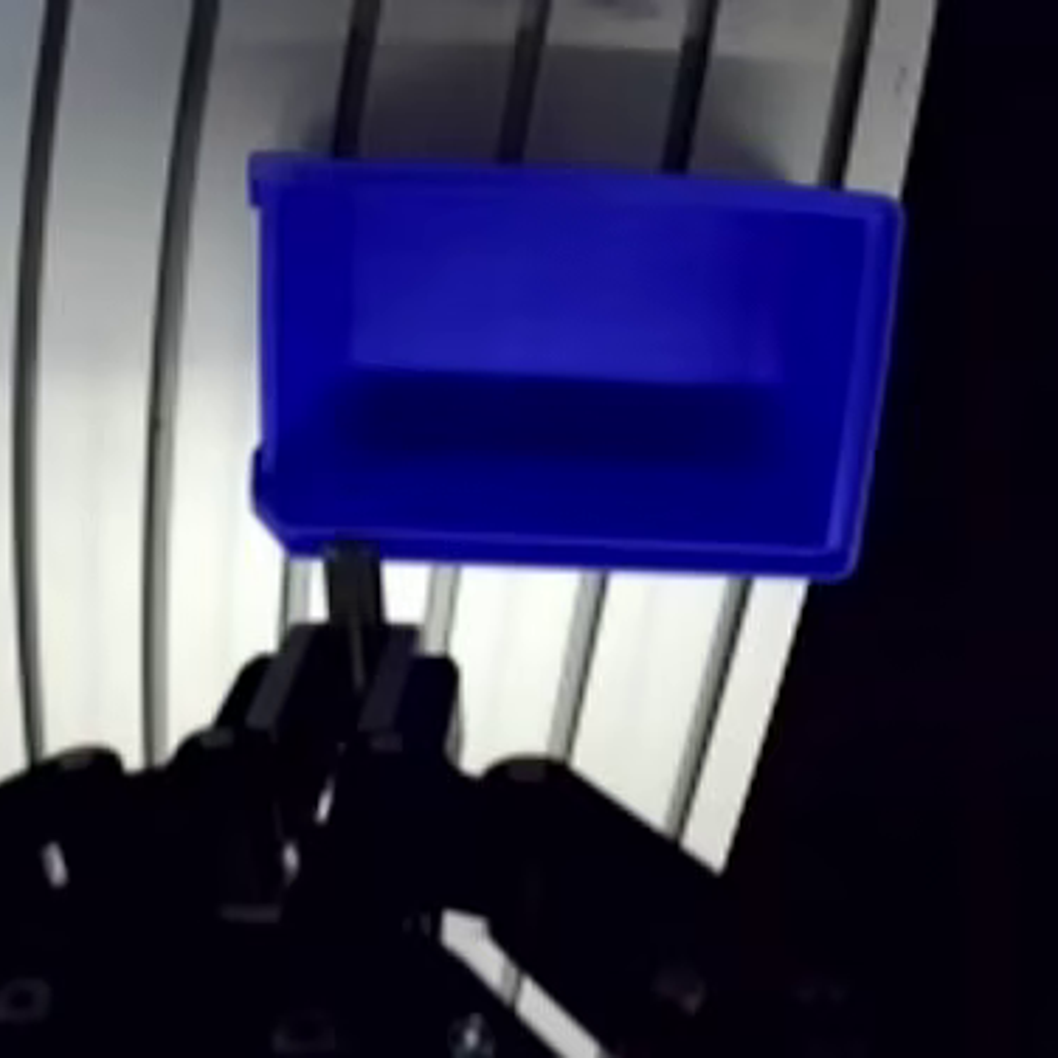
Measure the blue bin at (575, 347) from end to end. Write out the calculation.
True size ≈ 17.0 cm
Opposite edges: (262, 352), (883, 384)
Size in pixels = √((883 - 262)² + (384 - 352)²) = 622 px
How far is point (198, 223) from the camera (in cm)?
31.0
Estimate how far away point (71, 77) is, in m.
0.288
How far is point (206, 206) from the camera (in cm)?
30.8
